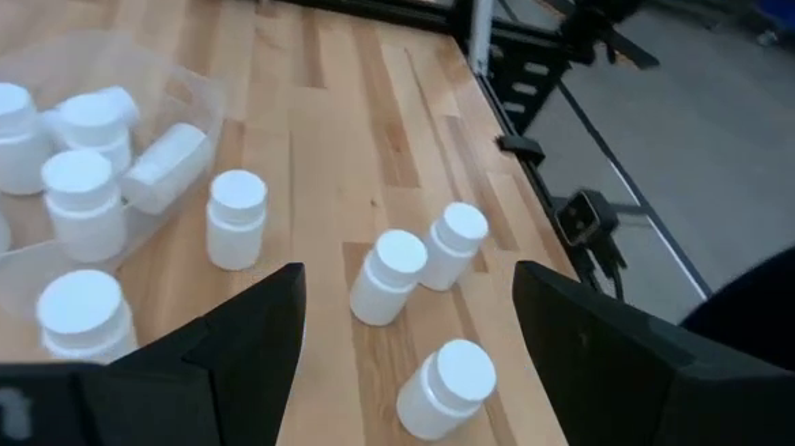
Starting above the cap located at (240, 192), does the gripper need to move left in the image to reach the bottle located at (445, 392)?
No
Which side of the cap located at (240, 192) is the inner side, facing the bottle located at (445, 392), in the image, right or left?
Right
